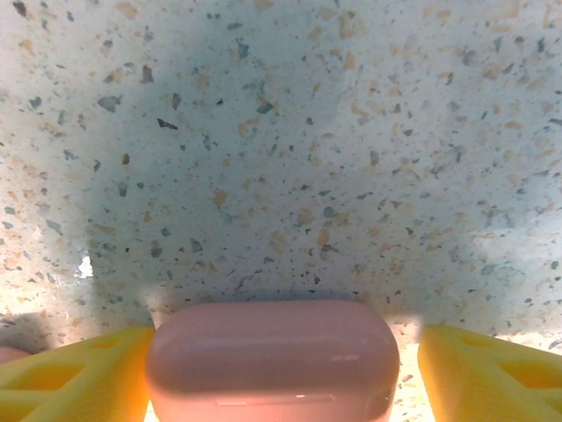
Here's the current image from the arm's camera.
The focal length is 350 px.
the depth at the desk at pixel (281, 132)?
73 mm.
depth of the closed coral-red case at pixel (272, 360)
73 mm.
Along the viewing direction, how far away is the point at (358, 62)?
69 mm.
